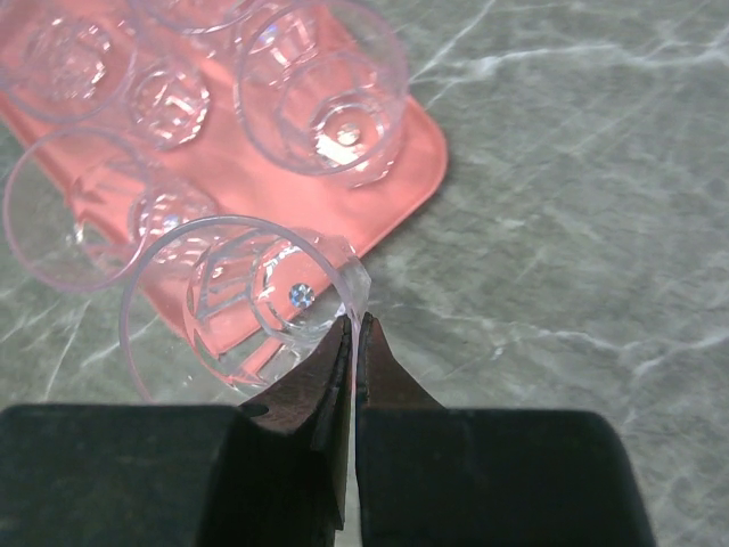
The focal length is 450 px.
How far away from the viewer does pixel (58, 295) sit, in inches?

Roughly 12.9 in

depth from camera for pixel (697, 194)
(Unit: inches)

Roughly 10.8 in

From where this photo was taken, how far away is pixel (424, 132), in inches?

Roughly 11.4 in

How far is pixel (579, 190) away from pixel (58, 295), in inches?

Roughly 14.7 in

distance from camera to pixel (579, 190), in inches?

Roughly 11.1 in

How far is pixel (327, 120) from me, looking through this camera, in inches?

Roughly 11.8 in

